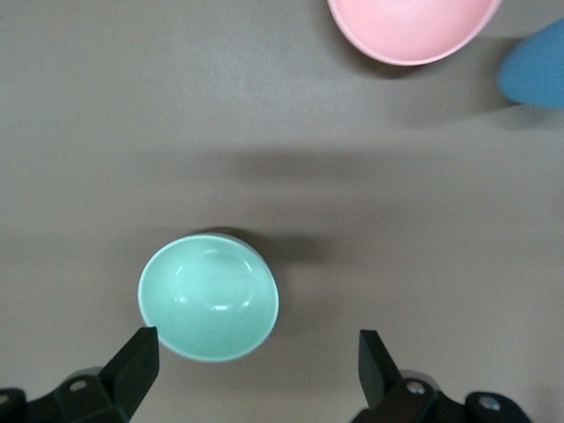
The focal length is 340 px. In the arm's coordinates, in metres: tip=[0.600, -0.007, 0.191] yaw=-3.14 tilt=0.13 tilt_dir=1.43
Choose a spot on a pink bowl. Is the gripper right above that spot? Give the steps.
Pink bowl: at (406, 33)
Going straight down, the gripper lands at: (275, 223)
Gap right in the picture ≈ 0.117 m
Gap up in the picture ≈ 0.176 m
Picture right, in the arm's axes = (cos(yaw), sin(yaw)) = (cos(-3.14), sin(-3.14)) = (-1.000, -0.002)
Picture up, in the arm's axes = (-sin(yaw), cos(yaw)) = (0.002, -1.000)
Move = gap right · picture right + gap up · picture up = 0.117 · (-1.000, -0.002) + 0.176 · (0.002, -1.000) = (-0.117, -0.176) m
Goal = tip + move = (0.600, -0.007) + (-0.117, -0.176) = (0.483, -0.183) m
Distance to move = √((-0.117)² + (-0.176)²) = 0.211 m
Lined up (within 0.02 m)? 0.211 ≥ 0.02, so no
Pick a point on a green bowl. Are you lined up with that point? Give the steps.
Green bowl: at (208, 294)
Going straight down, the gripper lands at: (275, 223)
Gap right in the picture ≈ -0.075 m
Gap up in the picture ≈ -0.080 m
Picture right, in the arm's axes = (cos(yaw), sin(yaw)) = (cos(-3.14), sin(-3.14)) = (-1.000, -0.002)
Picture up, in the arm's axes = (-sin(yaw), cos(yaw)) = (0.002, -1.000)
Move = gap right · picture right + gap up · picture up = -0.075 · (-1.000, -0.002) + (-0.080) · (0.002, -1.000) = (0.075, 0.080) m
Goal = tip + move = (0.600, -0.007) + (0.075, 0.080) = (0.675, 0.073) m
Distance to move = √(0.075² + 0.080²) = 0.110 m
Lined up (within 0.02 m)? 0.110 ≥ 0.02, so no
